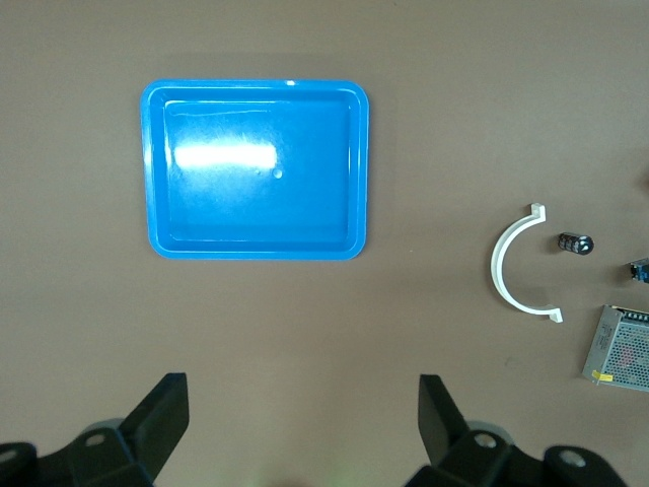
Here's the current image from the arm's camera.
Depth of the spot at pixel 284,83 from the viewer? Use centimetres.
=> Somewhere near 56.1 cm.
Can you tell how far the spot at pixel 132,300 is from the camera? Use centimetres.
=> That's 64.4 cm.
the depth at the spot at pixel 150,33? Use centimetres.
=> I'd say 57.7 cm.
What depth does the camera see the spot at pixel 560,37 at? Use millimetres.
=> 586 mm or so.
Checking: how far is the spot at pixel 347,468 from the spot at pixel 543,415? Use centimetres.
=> Roughly 36.1 cm in a straight line.
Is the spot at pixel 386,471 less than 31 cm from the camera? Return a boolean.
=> False
